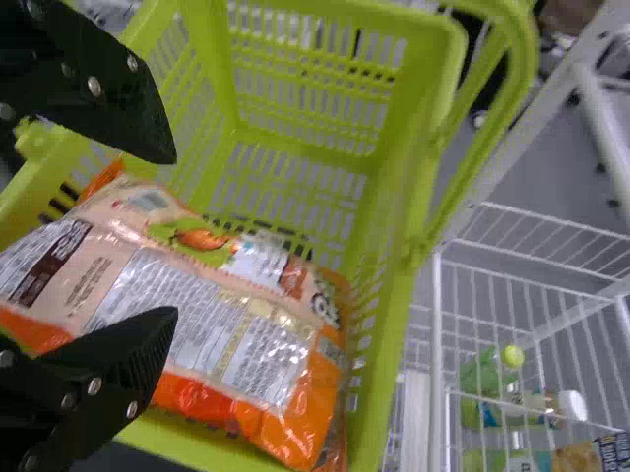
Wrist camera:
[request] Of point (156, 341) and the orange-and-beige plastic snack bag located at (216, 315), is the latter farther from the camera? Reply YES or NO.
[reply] YES.
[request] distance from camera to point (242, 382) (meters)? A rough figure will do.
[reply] 0.20 meters.
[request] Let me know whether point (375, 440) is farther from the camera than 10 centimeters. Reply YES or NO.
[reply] YES.
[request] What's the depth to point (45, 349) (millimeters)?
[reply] 192 millimeters.
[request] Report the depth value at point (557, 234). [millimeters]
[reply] 1543 millimeters.
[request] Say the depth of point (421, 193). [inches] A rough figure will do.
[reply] 9 inches.
